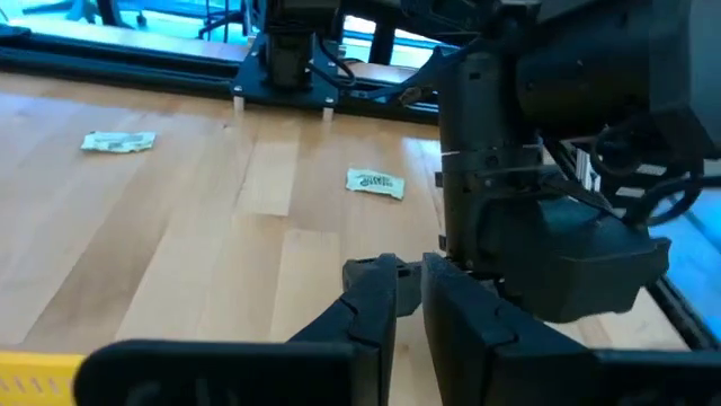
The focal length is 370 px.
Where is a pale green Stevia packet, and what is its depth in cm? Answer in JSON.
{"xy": [368, 181], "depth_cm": 37.8}
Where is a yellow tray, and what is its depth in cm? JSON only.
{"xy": [36, 373], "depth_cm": 15.9}
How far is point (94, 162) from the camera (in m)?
0.33
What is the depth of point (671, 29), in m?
0.12
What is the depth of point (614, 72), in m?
0.13
